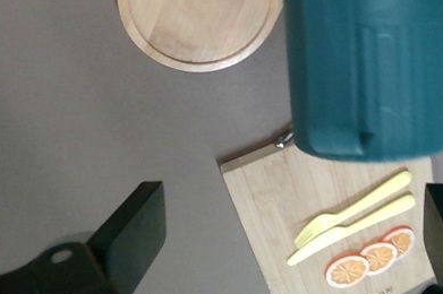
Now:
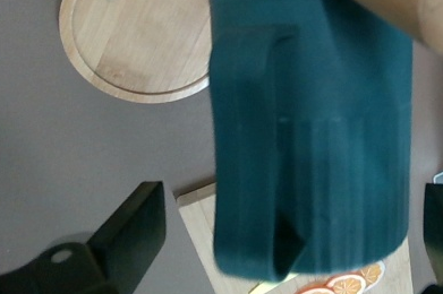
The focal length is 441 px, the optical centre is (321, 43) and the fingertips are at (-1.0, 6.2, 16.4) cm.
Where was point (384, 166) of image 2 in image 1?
[436, 71]
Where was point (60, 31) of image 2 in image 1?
[118, 3]
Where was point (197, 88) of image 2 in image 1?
[239, 58]
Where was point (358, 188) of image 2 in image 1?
[416, 88]
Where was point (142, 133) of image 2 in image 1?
[188, 103]
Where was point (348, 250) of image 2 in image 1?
[409, 141]
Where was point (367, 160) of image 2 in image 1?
[422, 63]
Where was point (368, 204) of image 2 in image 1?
[425, 102]
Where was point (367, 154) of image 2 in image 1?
[422, 58]
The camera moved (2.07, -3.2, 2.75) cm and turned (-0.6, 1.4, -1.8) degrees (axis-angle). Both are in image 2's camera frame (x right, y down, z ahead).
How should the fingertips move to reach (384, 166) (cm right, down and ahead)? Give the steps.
Same point in image 1: (436, 71)
Lens distortion: small
Corrected for the turn = (436, 71) rotated by (0.6, -1.4, 1.8) degrees = (424, 70)
Shift in y = 70 − 166 = -96 px
Pixels from centre = 70 − 43 = 27 px
Depth = (focal length × move down − pixels from centre × move ahead) / shift = (441 × (-3.2) − 27 × 2.75) / (-96) = (-1411.2 − 74.25) / (-96) = -1485.45 / (-96) = 15.5 cm
Right of the camera = (x − centre x) × depth / focal length = (384 − 321) × 15.5 / 441 = 2.2 cm
Down from the camera = (y − centre y) × depth / focal length = (166 − 43) × 15.5 / 441 = 4.3 cm
From the fingertips = (right, down, depth) − fingertips = (2.2, 4.3, 15.5) − (-1.0, 6.2, 16.4) = (3.2, -1.9, -0.9) cm
Is that point where the fingertips would close? no
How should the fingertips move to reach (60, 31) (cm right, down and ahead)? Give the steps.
Same point in image 1: (118, 3)
Lens distortion: small
Corrected for the turn = (118, 3) rotated by (0.6, -1.4, 1.8) degrees = (106, -9)
Shift in x = 106 − 60 = 46 px
Pixels from centre = 106 − 321 = -215 px
Depth = (focal length × move right − pixels from centre × move ahead) / shift = (441 × 2.07 − (-215) × 2.75) / 46 = (912.87 − (-591.25)) / 46 = 1504.12 / 46 = 32.7 cm
Right of the camera ≈ -19.6 cm
Down from the camera ≈ -0.9 cm
From the fingertips = (right, down, depth) − fingertips = (-19.6, -0.9, 32.7) − (-1.0, 6.2, 16.4) = (-18.6, -7.1, 16.3) cm
Is that point where the fingertips would close? no
